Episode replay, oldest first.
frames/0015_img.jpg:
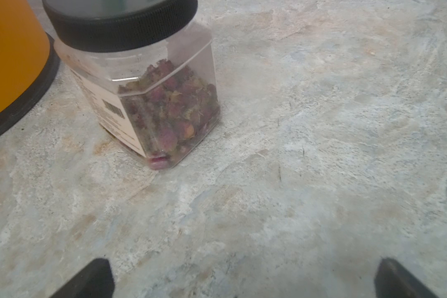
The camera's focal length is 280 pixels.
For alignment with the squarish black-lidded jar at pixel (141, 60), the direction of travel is left.
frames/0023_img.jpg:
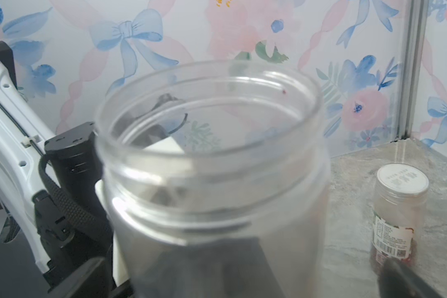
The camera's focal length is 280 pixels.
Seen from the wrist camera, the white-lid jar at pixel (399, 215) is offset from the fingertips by 206mm right.
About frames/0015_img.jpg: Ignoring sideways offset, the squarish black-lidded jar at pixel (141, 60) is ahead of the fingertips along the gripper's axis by 88mm.
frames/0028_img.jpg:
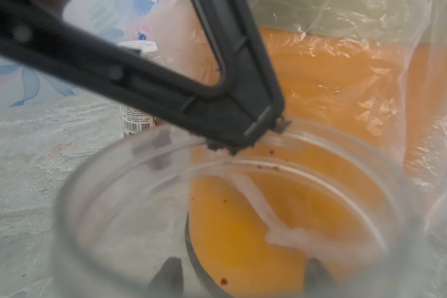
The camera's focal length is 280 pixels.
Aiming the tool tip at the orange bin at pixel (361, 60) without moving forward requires 60mm right and 45mm up.
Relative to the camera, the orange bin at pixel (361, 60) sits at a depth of 151mm.
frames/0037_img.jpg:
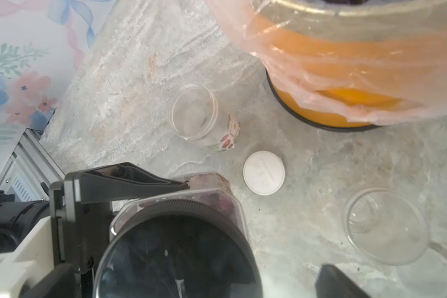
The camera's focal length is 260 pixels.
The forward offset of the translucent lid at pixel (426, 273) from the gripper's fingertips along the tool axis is 145mm.
